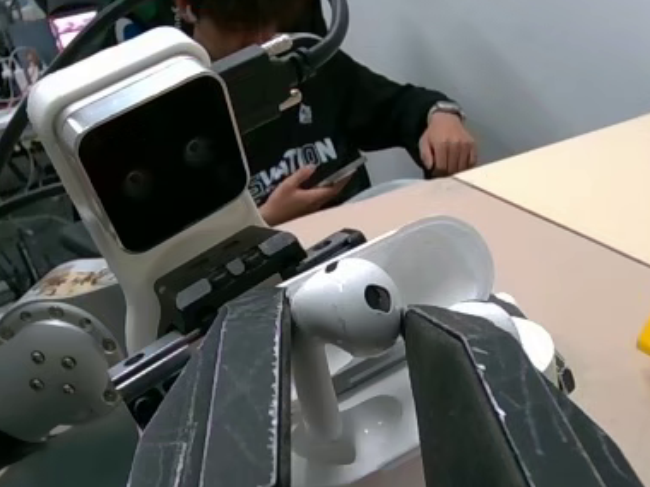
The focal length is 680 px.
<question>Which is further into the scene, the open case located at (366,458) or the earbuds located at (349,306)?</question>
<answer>The open case</answer>
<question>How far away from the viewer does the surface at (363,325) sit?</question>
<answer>9.8 centimeters</answer>
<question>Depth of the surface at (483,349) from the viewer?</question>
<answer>7.7 centimeters</answer>
